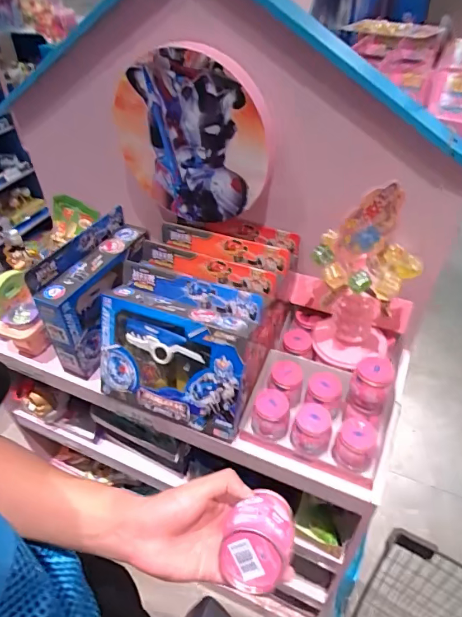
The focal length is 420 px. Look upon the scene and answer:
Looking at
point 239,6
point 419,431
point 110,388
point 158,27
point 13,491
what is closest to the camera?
point 13,491

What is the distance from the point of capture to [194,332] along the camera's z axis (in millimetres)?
674

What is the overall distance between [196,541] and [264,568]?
78 mm

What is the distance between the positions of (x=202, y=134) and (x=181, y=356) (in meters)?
0.376

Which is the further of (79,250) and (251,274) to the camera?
(79,250)

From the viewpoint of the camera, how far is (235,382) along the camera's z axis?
67.1 centimetres

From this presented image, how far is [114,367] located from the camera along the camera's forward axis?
0.764m

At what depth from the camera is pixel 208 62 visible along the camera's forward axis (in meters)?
0.623

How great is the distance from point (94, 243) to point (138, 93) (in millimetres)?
291

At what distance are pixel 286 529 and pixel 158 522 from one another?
12.1cm

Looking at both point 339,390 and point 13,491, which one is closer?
point 13,491

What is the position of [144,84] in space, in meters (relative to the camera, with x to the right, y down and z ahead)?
(-0.142, -0.364, 0.687)

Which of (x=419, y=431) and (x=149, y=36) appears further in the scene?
(x=419, y=431)

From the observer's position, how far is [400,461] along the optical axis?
5.581ft

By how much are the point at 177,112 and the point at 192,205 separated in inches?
6.82

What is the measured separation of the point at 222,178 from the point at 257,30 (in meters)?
0.234

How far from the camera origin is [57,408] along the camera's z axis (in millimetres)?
1072

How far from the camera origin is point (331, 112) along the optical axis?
65.5cm

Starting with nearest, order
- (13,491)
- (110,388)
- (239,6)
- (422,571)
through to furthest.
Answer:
1. (13,491)
2. (239,6)
3. (110,388)
4. (422,571)

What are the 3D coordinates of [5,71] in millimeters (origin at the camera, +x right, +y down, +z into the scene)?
(-1189, -1248, 2224)

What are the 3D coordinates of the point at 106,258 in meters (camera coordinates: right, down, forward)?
(-0.242, -0.096, 0.819)

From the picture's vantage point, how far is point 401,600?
0.965m

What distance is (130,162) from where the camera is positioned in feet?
2.683
